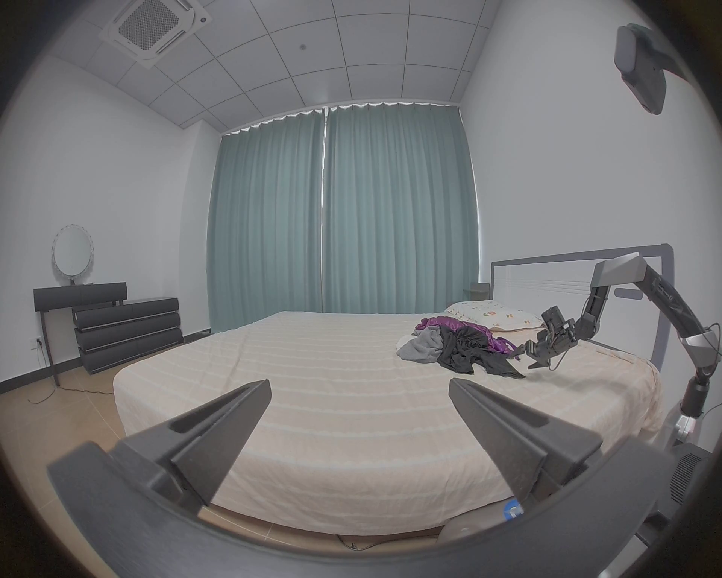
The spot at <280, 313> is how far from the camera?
1.65 m.
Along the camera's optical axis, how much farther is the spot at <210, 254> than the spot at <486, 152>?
0.72 m.
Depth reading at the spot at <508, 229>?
1.32 m.
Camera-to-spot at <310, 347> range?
0.87 m.
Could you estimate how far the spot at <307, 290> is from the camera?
2.04 m.
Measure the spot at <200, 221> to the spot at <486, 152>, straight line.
3.38 m.
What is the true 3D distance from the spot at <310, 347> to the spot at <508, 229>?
1.69 m.
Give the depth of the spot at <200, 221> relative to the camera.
2.02 m.
